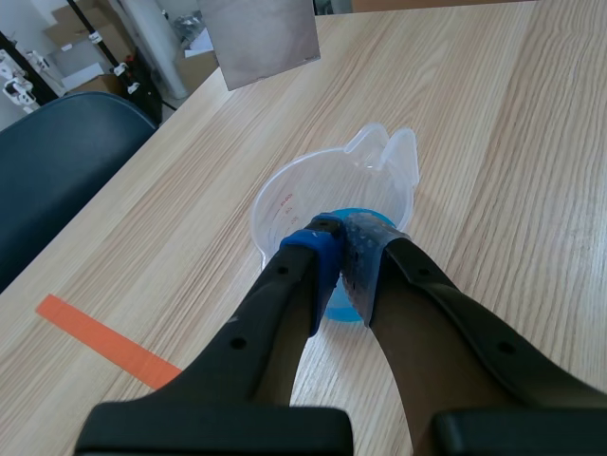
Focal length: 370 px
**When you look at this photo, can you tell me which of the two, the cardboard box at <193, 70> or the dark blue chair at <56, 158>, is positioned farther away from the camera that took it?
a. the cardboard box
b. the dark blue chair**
a. the cardboard box

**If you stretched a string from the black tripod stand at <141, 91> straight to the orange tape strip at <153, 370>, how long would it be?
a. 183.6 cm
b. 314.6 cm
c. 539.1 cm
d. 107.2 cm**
a. 183.6 cm

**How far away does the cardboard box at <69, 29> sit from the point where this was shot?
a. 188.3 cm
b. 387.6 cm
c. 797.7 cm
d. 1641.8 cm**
a. 188.3 cm

